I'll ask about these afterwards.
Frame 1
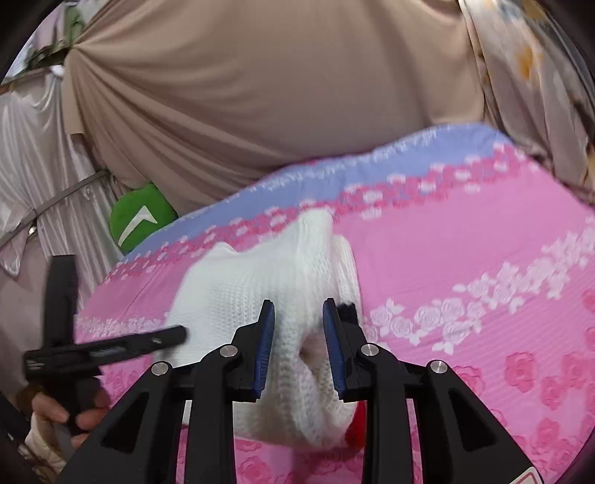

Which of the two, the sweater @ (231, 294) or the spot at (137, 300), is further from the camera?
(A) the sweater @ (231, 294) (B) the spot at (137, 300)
B
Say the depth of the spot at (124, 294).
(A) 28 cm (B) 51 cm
B
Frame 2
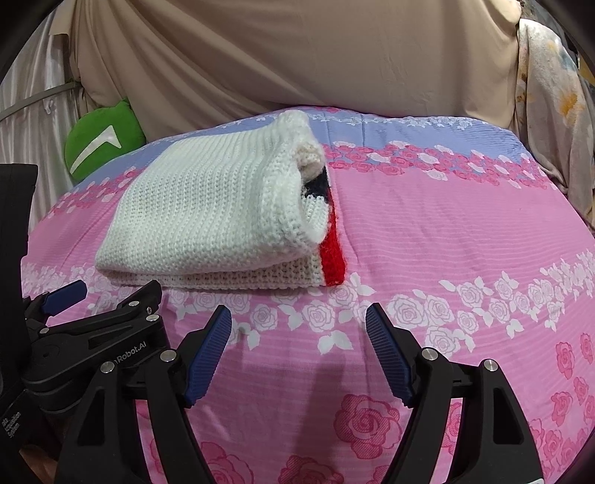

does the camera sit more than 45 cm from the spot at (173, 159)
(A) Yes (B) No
B
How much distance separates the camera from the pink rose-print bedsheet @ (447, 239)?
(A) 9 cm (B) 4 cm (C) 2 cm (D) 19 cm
D
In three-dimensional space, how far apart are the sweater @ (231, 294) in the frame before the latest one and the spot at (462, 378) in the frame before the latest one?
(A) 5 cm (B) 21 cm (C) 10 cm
B
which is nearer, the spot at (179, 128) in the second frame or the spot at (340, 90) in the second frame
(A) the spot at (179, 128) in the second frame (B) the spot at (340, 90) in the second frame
B
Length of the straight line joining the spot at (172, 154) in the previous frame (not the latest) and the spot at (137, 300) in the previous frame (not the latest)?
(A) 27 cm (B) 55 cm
B
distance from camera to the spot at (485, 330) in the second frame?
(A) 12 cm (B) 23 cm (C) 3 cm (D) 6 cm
A
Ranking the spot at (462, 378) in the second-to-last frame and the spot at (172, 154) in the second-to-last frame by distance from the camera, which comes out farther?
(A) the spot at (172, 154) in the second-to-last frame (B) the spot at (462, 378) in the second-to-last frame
A
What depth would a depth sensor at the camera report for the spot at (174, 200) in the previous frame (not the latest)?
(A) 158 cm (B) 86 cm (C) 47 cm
B
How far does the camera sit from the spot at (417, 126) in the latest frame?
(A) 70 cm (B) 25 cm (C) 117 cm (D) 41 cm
D
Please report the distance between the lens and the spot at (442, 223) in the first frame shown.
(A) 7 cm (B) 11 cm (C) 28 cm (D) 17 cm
C
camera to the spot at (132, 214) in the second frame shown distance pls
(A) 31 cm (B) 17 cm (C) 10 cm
B
